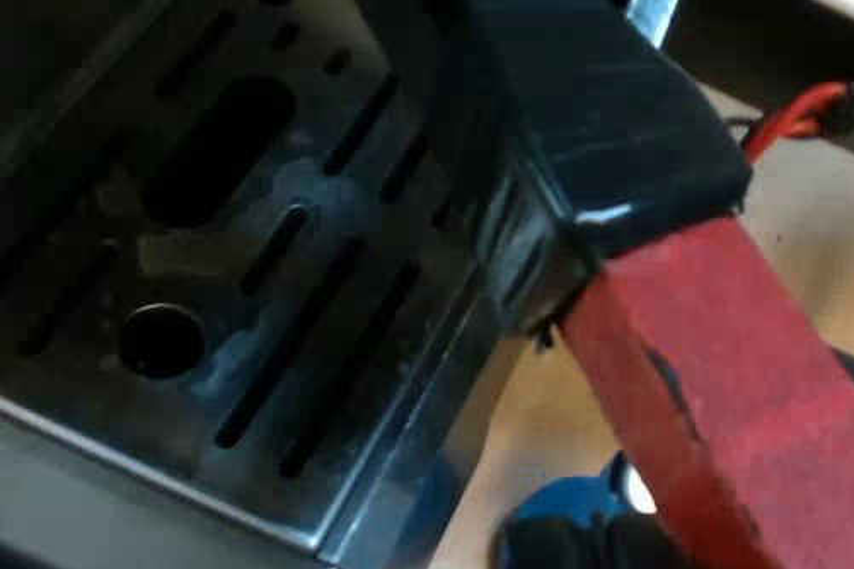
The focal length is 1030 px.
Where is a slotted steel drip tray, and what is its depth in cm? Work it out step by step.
Location: (236, 290)
Edges: (65, 118), (428, 367)
Apparent size = sqrt((428 - 65)^2 + (367 - 118)^2) = 440 px
Actual size: about 10.9 cm
Distance = focal length * actual size / apparent size = 1030 * 10.9 / 440 = 25.5 cm
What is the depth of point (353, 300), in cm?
25.5
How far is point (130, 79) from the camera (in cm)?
26.9
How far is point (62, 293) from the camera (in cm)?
23.6
